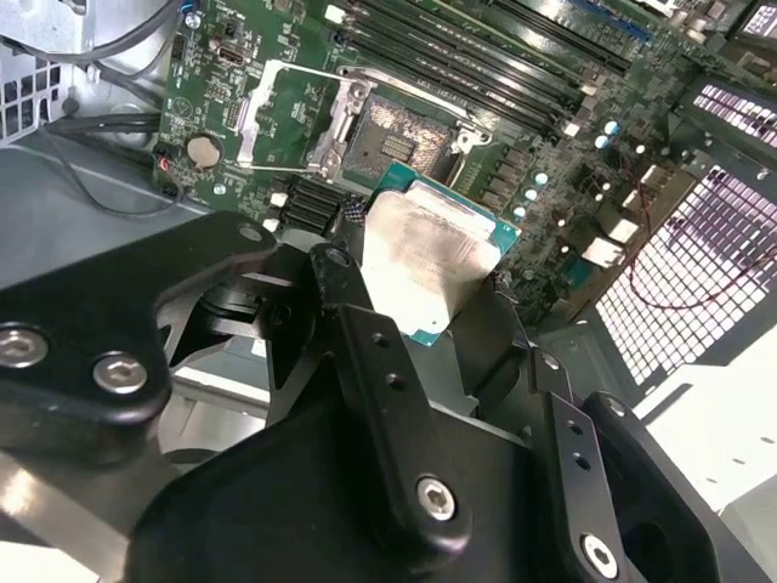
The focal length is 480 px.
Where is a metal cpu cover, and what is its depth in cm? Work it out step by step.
Pixel: (432, 243)
Edge pixels: (366, 222), (475, 290)
Size in pixels = sqrt((475 - 366)^2 + (290 - 222)^2) = 128 px
Real size ≈ 4.1 cm
Distance from the camera = focal length * real size / size in pixels = 480 * 4.1 / 128 = 15.4 cm
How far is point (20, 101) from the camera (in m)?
0.263
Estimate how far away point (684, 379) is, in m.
0.234
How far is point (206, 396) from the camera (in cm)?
22.5
